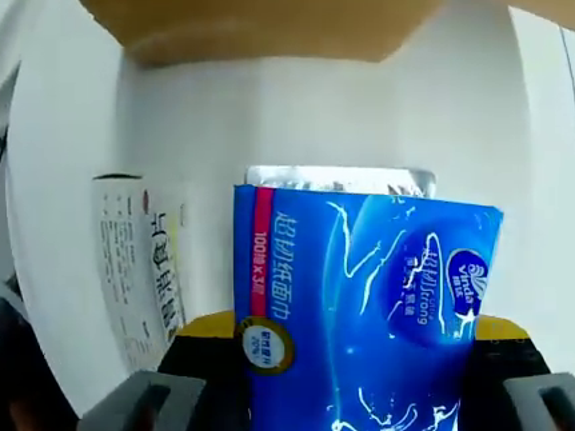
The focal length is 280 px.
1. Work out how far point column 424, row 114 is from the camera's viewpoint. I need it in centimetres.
15.7
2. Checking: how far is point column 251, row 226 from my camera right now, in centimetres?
8.0
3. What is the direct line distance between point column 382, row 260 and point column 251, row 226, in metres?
0.038
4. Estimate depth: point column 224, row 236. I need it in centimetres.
16.7
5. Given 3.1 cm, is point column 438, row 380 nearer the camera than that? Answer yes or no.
No
